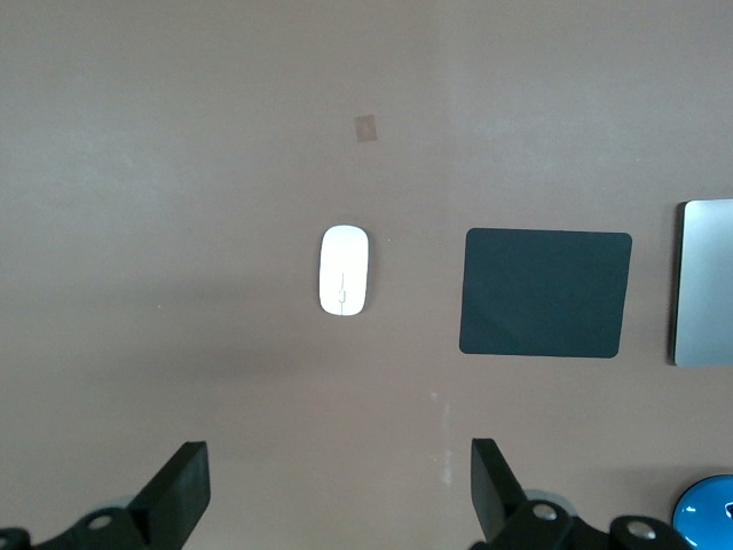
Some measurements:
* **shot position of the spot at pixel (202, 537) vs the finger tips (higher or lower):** lower
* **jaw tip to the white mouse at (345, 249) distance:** 0.391 meters
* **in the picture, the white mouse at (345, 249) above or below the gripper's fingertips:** above
